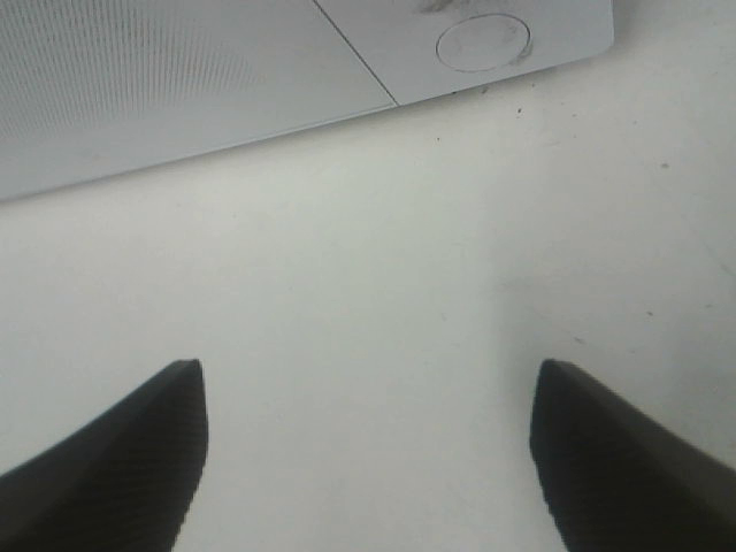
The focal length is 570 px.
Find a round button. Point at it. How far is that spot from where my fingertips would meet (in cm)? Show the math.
Where the fingertips would meet: pixel (368, 402), depth ≈ 12.0 cm
Round button: pixel (483, 43), depth ≈ 22.9 cm
Forward = object depth − fingertip depth = 22.9 − 12.0 = 10.9 cm
Right of the fingertips ≈ 4.6 cm
Down from the fingertips ≈ -11.5 cm
Distance = √(forward² + right² + down²) = √(10.9² + 4.6² + (-11.5)²) = 16.5 cm
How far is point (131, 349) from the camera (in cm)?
32.2
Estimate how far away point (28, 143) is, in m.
0.310
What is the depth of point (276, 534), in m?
0.264
